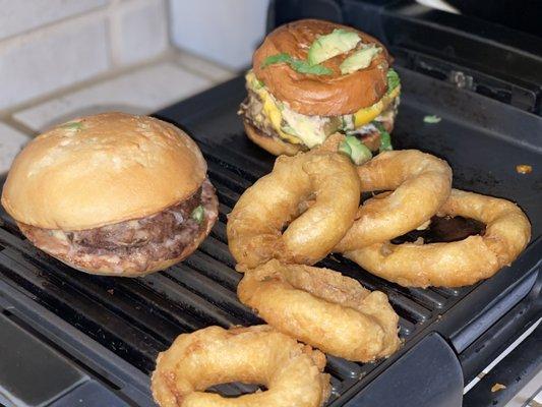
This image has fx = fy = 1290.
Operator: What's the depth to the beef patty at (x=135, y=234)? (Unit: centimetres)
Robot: 72.3
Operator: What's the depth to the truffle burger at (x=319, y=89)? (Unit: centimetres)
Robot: 80.8
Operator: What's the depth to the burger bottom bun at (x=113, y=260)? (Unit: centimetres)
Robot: 72.2
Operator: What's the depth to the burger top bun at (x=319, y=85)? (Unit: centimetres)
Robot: 81.0
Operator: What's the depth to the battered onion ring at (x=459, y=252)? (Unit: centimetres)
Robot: 71.9
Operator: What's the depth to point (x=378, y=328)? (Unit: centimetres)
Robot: 67.2
